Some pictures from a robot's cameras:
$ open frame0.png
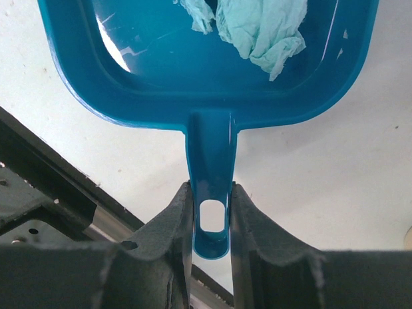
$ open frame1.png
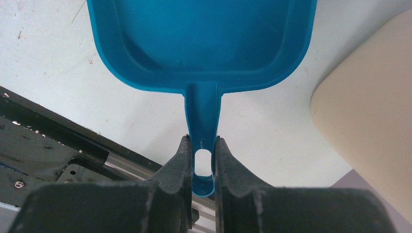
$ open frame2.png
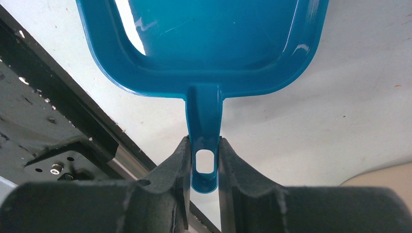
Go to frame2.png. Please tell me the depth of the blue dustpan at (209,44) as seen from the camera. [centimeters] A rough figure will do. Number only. 13
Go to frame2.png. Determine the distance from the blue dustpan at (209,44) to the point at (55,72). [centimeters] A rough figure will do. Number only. 12
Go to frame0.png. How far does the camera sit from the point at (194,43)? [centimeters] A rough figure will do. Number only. 13
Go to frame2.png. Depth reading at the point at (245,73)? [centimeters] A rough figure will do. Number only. 13
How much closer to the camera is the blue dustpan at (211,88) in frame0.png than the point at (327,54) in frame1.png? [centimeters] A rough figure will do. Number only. 11
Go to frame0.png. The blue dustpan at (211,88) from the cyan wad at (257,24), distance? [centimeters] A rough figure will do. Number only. 4
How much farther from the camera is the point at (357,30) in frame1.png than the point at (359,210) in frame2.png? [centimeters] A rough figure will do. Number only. 20
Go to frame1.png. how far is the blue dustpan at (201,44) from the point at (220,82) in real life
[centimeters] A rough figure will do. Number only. 3
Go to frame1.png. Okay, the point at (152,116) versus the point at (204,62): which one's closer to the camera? point at (204,62)
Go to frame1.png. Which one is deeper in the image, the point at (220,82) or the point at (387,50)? point at (387,50)
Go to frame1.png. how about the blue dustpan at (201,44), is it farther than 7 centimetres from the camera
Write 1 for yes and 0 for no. 1
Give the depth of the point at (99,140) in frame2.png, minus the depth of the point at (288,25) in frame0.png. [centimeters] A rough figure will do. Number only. 9
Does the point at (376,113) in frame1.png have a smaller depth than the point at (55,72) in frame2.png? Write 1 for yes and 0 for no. 0
